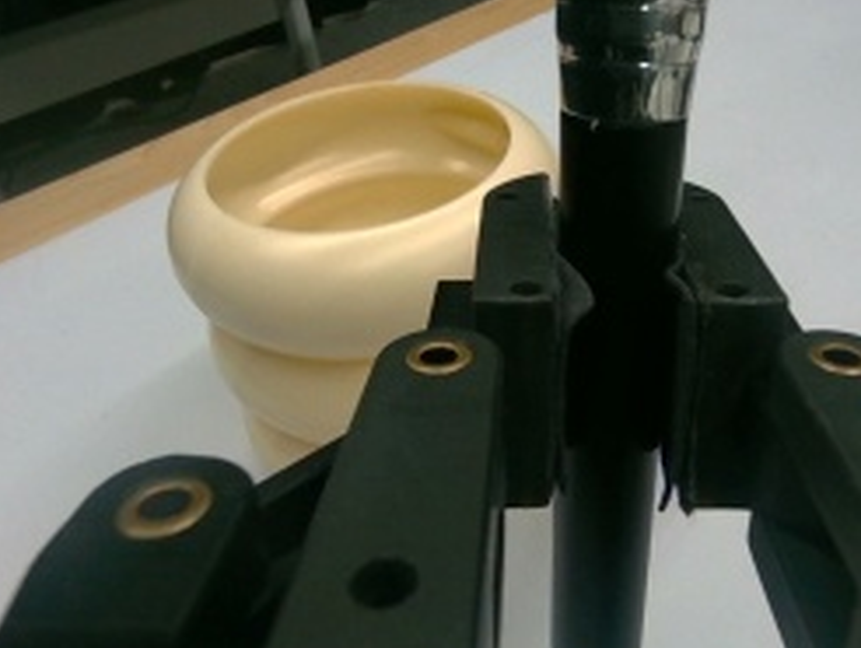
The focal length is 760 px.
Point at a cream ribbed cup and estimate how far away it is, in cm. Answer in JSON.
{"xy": [330, 194], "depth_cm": 23.9}
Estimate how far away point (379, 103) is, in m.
0.230
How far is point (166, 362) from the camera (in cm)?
28.2
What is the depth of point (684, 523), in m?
0.218
